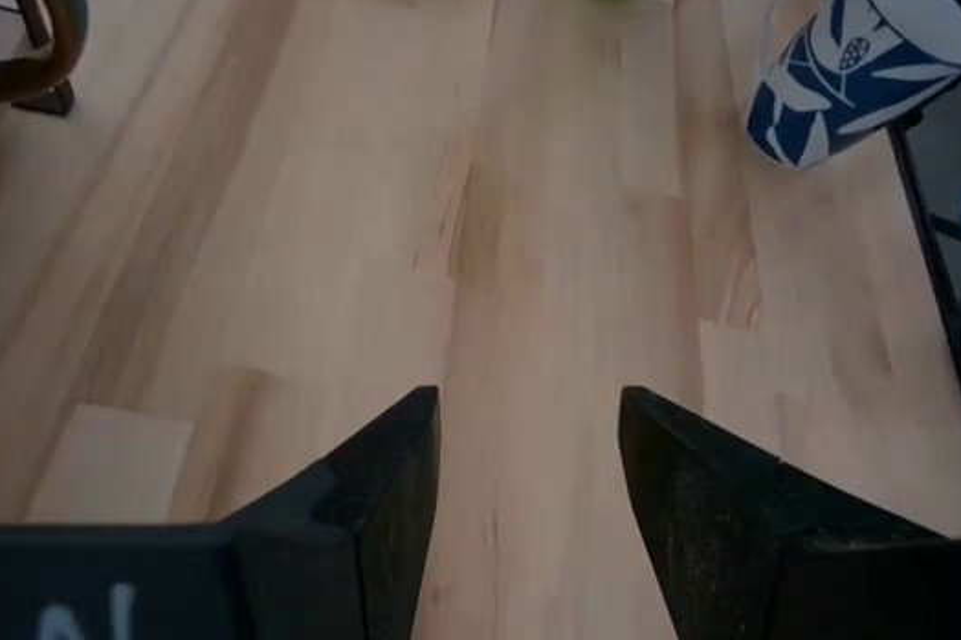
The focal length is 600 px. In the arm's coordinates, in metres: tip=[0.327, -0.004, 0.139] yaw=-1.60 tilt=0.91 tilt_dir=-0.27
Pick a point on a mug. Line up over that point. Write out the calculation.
Mug: at (890, 44)
Spot straight below the gripper: (400, 545)
Offset right in the image ≈ 0.228 m
Offset up in the image ≈ 0.249 m
Image right, in the arm's axes = (cos(yaw), sin(yaw)) = (cos(-1.60), sin(-1.60)) = (-0.029, -1.000)
Image up, in the arm's axes = (-sin(yaw), cos(yaw)) = (1.000, -0.029)
Move = offset right × image right + offset up × image up = 0.228 × (-0.029, -1.000) + 0.249 × (1.000, -0.029) = (0.242, -0.235) m
New position = tip + move = (0.327, -0.004) + (0.242, -0.235) = (0.569, -0.239) m
Length of the move = √(0.242² + (-0.235)²) = 0.337 m
Lined up already (within 0.02 m)? 0.337 ≥ 0.02, so no
